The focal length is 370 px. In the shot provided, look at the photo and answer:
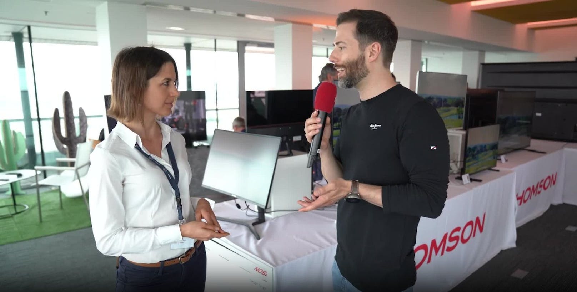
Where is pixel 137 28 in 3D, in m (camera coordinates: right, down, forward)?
(-1.80, -1.40, 4.43)

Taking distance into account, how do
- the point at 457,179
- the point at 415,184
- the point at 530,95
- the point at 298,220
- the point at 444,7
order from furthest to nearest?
the point at 444,7 > the point at 530,95 > the point at 457,179 > the point at 298,220 > the point at 415,184

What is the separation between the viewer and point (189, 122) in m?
3.70

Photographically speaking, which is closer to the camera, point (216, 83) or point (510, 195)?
point (510, 195)

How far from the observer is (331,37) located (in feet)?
26.8

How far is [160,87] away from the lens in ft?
4.07

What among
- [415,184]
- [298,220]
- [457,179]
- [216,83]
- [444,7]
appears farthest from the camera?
[216,83]

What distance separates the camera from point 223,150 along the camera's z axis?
6.56 ft

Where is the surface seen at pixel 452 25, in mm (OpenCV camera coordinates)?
(3051, -2256, 6926)

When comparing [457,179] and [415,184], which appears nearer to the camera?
[415,184]

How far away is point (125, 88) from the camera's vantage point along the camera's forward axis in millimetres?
1186

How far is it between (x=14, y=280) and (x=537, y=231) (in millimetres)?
4804

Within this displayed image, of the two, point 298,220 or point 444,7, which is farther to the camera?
point 444,7

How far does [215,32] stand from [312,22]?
2613 millimetres

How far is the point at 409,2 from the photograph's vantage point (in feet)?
19.4

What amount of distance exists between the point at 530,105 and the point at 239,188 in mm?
4047

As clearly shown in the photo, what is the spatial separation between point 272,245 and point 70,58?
6683 mm

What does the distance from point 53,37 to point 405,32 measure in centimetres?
627

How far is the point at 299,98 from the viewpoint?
11.5 feet

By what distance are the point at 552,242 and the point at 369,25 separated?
352cm

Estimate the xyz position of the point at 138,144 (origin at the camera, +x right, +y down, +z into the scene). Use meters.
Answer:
(-0.49, -0.01, 1.20)

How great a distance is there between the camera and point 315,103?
1289 mm

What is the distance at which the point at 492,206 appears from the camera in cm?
304
